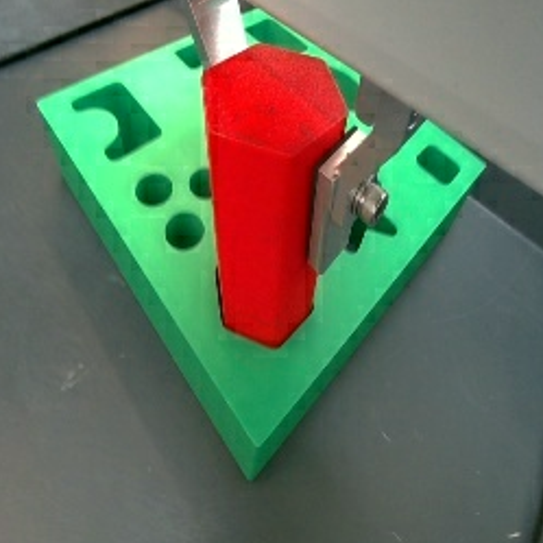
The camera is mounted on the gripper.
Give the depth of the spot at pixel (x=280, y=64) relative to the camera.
Somewhere near 127 millimetres.
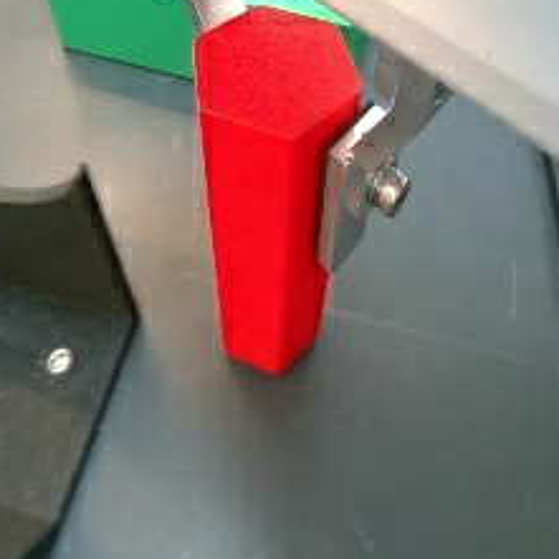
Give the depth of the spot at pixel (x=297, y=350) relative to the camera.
Somewhere near 179 millimetres.
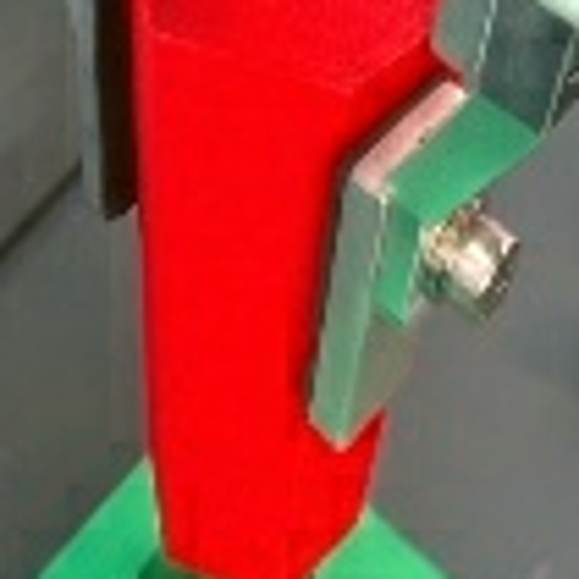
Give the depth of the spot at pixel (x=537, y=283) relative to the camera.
Somewhere near 369 millimetres.
